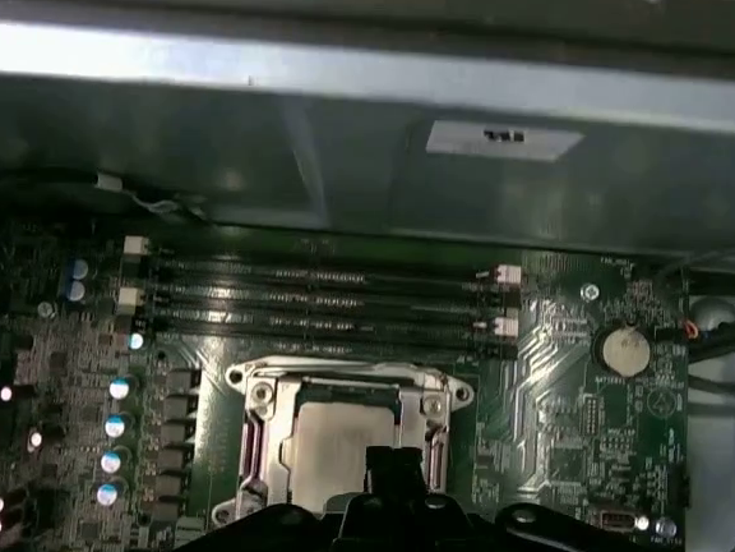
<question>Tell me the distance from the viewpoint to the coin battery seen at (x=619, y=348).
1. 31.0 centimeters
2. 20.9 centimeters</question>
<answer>2</answer>
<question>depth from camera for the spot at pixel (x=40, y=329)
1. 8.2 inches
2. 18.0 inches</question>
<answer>1</answer>
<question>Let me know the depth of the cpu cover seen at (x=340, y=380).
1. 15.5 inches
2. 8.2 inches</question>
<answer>2</answer>
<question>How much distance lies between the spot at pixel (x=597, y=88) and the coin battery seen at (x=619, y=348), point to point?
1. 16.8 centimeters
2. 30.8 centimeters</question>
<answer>1</answer>
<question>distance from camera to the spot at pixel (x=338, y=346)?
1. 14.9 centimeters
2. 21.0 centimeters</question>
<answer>2</answer>
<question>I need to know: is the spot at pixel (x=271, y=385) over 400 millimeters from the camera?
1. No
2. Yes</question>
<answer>1</answer>
